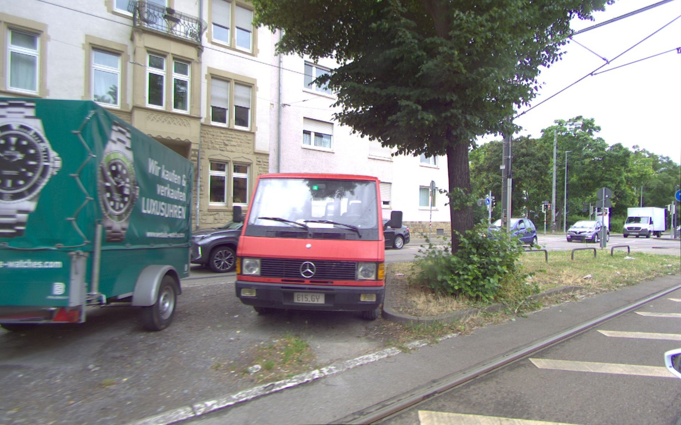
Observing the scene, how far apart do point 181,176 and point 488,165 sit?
44.7 m

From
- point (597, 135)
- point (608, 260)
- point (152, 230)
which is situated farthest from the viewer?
point (597, 135)

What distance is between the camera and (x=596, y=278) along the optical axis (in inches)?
302

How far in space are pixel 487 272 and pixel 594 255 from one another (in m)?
8.88

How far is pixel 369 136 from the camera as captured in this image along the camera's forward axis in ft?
24.8

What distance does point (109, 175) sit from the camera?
3509 millimetres

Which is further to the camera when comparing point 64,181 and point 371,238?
point 371,238

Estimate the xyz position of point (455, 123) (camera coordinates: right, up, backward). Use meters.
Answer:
(1.75, 1.36, -5.42)

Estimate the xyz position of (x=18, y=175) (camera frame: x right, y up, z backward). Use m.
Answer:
(-2.82, 0.33, -3.03)

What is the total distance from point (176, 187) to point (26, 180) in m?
2.12

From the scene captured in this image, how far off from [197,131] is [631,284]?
49.2 feet

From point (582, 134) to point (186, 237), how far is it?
42366 mm

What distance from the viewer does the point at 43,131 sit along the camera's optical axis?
10.2 feet

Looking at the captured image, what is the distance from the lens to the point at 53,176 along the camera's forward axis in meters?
3.08

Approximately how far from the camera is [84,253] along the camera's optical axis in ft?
10.3

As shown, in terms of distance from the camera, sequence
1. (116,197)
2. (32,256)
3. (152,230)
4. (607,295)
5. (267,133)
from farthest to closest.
(267,133) > (607,295) > (152,230) > (116,197) > (32,256)

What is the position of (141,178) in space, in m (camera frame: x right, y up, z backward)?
(-2.42, 0.42, -4.20)

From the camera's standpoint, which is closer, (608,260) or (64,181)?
(64,181)

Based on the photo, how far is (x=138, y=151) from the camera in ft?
13.5

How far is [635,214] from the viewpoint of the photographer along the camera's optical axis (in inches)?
1418

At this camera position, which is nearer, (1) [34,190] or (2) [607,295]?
(1) [34,190]

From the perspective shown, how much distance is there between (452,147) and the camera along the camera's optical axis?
6.21m

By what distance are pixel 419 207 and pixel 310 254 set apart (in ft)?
68.0
